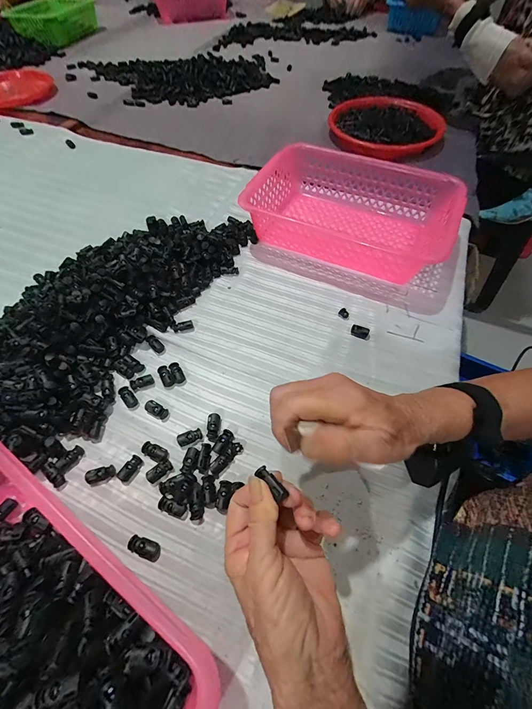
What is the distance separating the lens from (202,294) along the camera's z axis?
44.5 centimetres

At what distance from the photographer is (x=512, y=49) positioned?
1.320 ft

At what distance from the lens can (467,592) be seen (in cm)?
22.3

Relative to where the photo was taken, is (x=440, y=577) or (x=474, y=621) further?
(x=440, y=577)

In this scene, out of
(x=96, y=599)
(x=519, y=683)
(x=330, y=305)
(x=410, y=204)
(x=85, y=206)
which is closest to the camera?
(x=519, y=683)

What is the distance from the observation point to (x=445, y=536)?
0.898 ft

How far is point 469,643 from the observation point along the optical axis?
0.658ft

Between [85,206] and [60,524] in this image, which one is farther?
[85,206]

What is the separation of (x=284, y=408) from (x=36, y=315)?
34.7cm

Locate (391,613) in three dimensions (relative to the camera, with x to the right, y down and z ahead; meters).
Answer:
(0.106, 0.218, 0.257)

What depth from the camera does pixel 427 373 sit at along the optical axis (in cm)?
36.8

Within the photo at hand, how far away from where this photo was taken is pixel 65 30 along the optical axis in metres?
0.966

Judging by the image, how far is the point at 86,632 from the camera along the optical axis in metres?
0.211

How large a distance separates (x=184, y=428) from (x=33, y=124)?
83.4 centimetres

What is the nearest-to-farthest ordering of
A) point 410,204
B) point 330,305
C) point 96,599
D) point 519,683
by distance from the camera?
point 519,683 < point 96,599 < point 330,305 < point 410,204

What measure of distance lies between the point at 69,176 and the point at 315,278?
1.871 ft

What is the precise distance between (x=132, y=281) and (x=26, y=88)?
0.813m

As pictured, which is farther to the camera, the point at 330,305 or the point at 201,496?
the point at 330,305

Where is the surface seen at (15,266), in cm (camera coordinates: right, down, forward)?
(-39.3, -13.9, 47.8)

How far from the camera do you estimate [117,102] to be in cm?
76.8

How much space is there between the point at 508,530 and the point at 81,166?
0.886 metres

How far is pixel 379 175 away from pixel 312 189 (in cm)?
12.2

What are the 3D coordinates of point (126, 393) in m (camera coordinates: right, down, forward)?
(-0.166, 0.046, 0.361)
